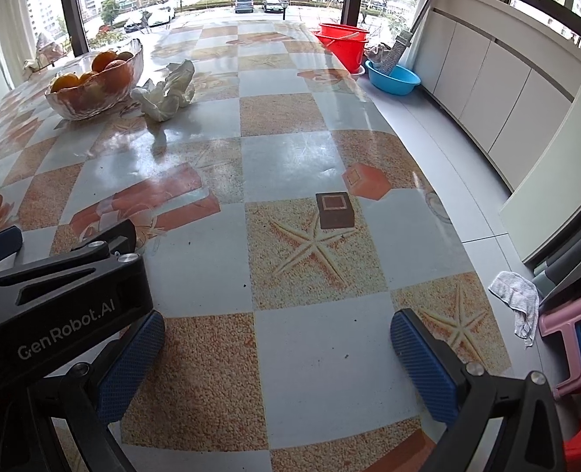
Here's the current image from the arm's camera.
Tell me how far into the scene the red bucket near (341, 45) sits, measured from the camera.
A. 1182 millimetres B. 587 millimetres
A
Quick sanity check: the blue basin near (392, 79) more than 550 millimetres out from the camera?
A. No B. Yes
B
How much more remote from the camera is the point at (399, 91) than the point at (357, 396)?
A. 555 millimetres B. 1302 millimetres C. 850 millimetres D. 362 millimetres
B
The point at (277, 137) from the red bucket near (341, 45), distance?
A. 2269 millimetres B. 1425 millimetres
B
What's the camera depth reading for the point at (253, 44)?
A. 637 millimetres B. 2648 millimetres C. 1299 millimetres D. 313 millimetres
D
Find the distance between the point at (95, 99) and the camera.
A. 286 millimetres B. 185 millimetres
B
